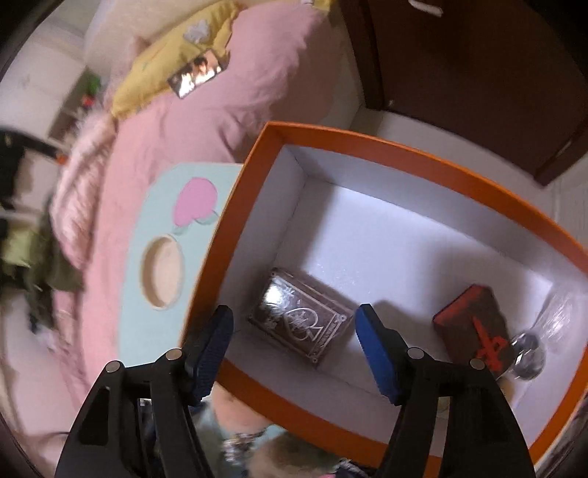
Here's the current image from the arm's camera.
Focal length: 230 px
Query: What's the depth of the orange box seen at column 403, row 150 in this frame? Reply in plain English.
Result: In this image, the depth of the orange box seen at column 403, row 150 is roughly 0.079 m.
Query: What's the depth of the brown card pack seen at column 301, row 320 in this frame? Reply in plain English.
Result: In this image, the depth of the brown card pack seen at column 301, row 320 is roughly 0.125 m.
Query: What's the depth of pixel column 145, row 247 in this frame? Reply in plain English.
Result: In this image, the depth of pixel column 145, row 247 is roughly 0.219 m.
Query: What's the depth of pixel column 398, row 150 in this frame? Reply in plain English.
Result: In this image, the depth of pixel column 398, row 150 is roughly 0.080 m.
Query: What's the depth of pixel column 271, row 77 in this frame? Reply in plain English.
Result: In this image, the depth of pixel column 271, row 77 is roughly 0.326 m.
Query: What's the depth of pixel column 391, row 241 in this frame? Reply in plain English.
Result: In this image, the depth of pixel column 391, row 241 is roughly 0.133 m.
